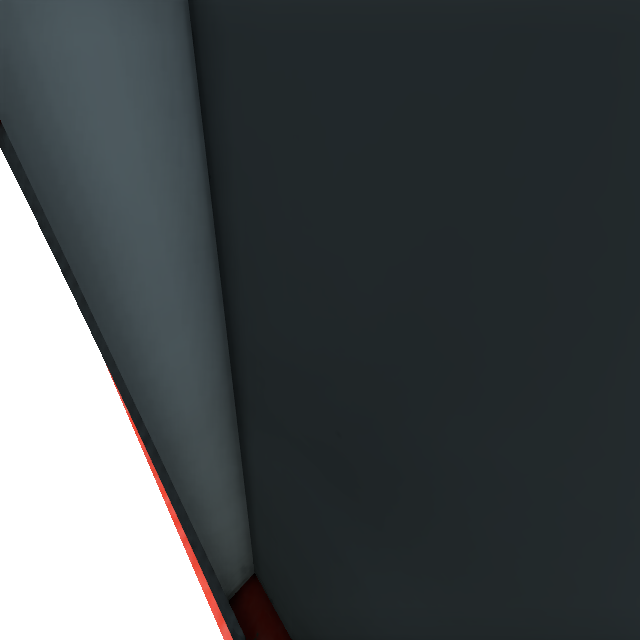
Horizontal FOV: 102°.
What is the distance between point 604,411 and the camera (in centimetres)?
7.7

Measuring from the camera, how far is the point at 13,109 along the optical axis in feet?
0.410

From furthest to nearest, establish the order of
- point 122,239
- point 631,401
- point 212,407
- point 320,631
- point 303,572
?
point 320,631
point 303,572
point 212,407
point 122,239
point 631,401

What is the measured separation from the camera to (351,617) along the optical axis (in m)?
0.311

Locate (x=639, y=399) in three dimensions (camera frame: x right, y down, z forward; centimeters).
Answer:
(8.9, 2.2, 7.1)

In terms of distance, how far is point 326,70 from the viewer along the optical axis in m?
0.103

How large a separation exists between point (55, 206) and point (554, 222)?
23.8 cm

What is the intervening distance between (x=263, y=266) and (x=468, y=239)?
0.444 ft

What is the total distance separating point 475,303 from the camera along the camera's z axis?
9.3 centimetres

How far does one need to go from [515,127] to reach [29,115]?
215mm

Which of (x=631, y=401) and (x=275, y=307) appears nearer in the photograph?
(x=631, y=401)

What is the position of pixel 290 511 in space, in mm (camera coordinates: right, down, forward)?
(-40, 258, 344)

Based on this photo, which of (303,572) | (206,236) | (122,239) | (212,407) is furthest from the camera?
(303,572)

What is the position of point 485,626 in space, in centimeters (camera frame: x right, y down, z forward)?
(9.5, 17.6, 14.6)

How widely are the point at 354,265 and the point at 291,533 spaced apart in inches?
16.93

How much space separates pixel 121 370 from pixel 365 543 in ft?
0.851

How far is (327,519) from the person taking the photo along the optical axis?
10.27 inches

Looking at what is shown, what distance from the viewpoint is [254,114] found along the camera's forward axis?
5.53 inches

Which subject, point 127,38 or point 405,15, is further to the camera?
point 127,38

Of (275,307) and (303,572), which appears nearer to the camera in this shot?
(275,307)

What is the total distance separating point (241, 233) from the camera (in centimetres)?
19.2

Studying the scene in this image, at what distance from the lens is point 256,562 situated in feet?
2.549
